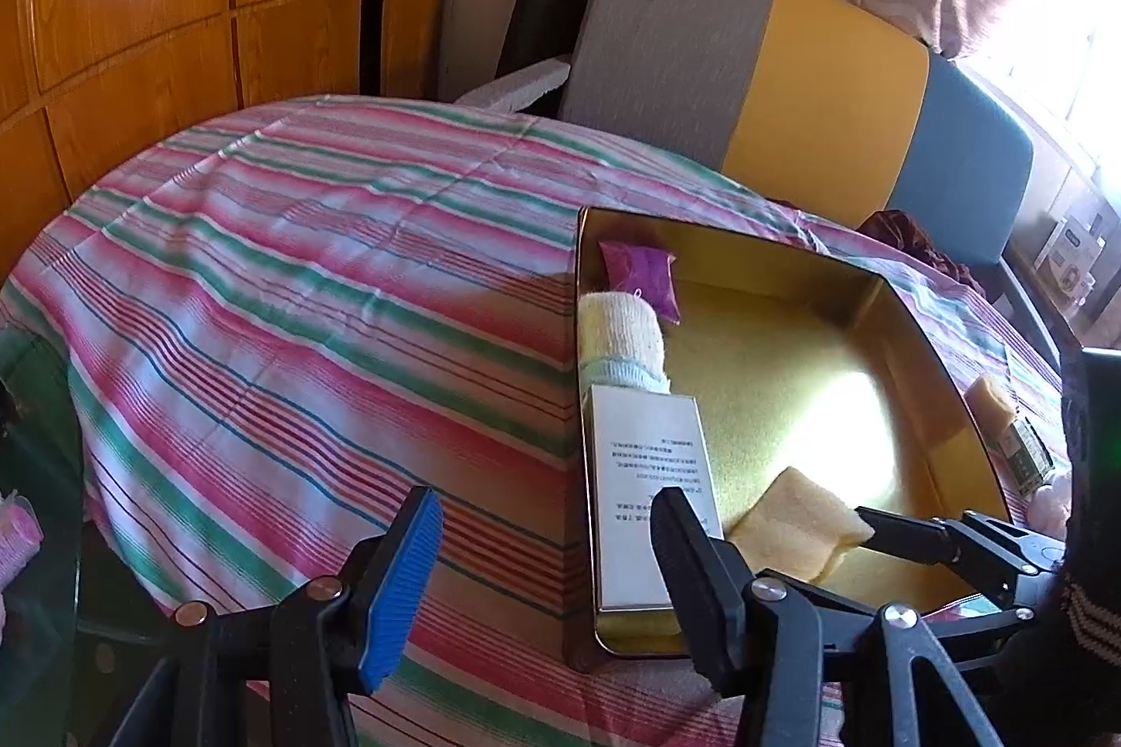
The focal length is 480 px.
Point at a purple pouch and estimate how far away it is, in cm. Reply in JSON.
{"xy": [643, 276], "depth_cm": 29.8}
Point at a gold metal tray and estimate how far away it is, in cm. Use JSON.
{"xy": [935, 371], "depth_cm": 26.7}
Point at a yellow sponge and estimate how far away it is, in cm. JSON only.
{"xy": [799, 531], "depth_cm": 16.8}
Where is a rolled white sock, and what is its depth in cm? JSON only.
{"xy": [623, 341], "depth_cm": 23.6}
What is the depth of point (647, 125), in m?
0.913
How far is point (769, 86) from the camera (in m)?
0.773
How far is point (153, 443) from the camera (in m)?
0.201
